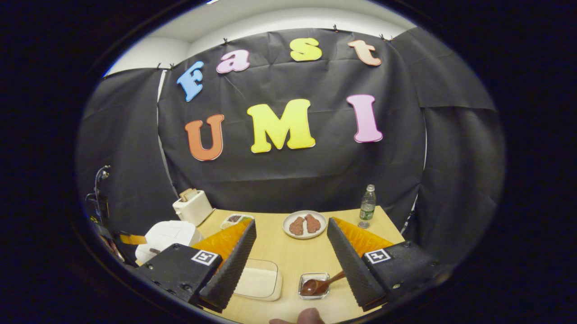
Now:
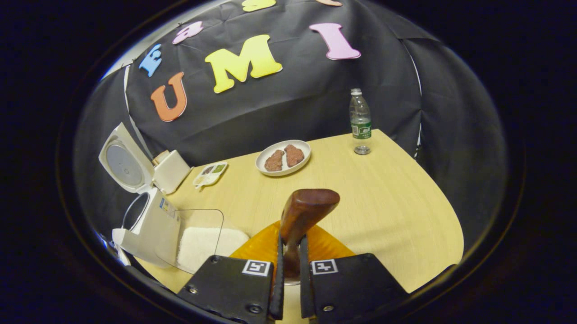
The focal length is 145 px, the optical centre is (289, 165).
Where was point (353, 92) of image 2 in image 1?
[368, 187]
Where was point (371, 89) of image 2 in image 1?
[382, 168]
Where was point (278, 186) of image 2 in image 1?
[300, 248]
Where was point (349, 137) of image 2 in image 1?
[356, 214]
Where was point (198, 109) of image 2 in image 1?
[232, 160]
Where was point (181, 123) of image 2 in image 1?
[212, 166]
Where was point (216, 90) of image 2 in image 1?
[253, 149]
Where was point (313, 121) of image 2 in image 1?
[330, 194]
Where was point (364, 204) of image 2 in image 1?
hidden
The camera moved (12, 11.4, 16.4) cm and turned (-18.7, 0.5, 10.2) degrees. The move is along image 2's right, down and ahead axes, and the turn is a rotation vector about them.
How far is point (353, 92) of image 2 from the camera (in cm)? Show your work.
Same point in image 1: (368, 187)
Lens distortion: too large to triangulate
Depth by eye ~ 32.5 cm
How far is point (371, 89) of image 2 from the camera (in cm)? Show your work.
Same point in image 1: (382, 168)
Lens distortion: too large to triangulate
Depth by eye ~ 52.6 cm
